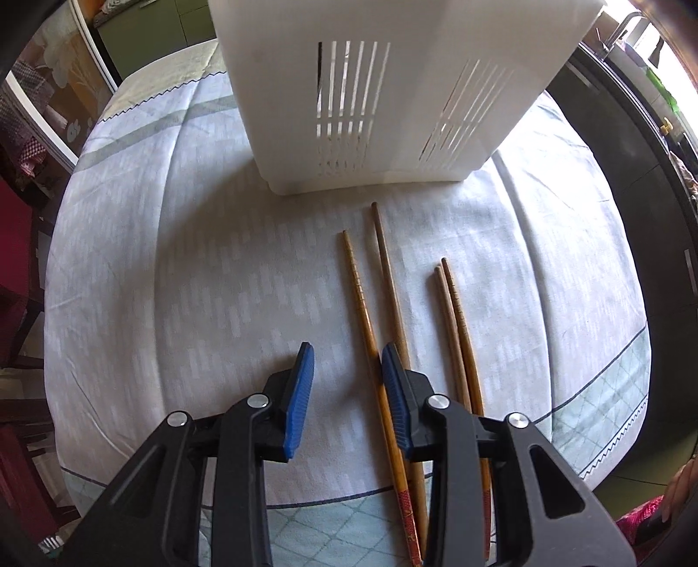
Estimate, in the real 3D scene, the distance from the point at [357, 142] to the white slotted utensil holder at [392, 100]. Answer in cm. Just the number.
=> 2.9
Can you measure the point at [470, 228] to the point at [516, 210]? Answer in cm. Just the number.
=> 5.1
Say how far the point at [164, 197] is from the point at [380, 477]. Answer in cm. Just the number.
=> 21.7
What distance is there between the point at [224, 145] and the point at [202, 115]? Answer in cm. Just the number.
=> 5.2
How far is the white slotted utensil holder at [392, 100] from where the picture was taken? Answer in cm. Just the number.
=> 8.6
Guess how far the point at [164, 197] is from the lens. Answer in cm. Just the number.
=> 14.3
